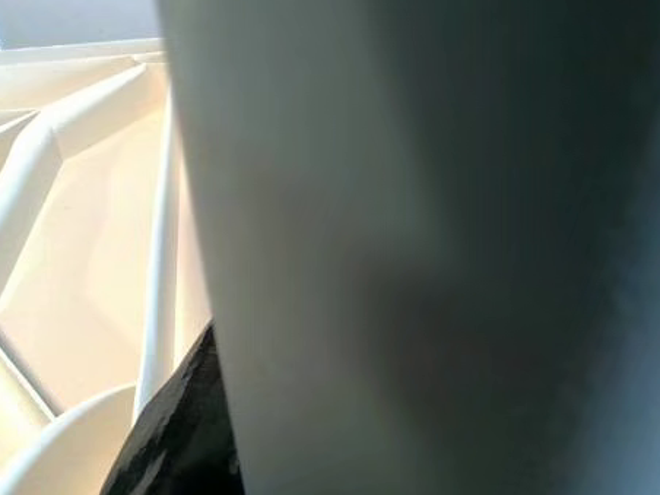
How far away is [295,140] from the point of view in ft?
0.151

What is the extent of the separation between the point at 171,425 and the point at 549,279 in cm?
4.2

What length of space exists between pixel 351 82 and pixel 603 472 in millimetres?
41

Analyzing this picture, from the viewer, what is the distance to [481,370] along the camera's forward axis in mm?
48

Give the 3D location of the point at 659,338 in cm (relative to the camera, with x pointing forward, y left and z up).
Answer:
(4.7, -2.7, -0.7)

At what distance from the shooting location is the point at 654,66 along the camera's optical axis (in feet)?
0.126

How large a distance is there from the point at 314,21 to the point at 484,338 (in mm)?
28

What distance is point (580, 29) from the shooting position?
0.125ft

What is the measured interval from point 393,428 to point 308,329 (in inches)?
0.46

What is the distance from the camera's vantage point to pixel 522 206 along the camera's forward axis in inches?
1.69

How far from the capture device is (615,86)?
3.9 cm

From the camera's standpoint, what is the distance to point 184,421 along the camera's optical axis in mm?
64

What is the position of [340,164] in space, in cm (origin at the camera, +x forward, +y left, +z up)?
(4.6, -0.1, 0.7)

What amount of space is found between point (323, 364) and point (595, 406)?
2.4 centimetres

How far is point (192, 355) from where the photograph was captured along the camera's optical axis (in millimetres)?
74

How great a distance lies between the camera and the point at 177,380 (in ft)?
0.232

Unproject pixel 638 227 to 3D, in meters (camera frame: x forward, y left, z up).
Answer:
(0.043, -0.023, 0.002)
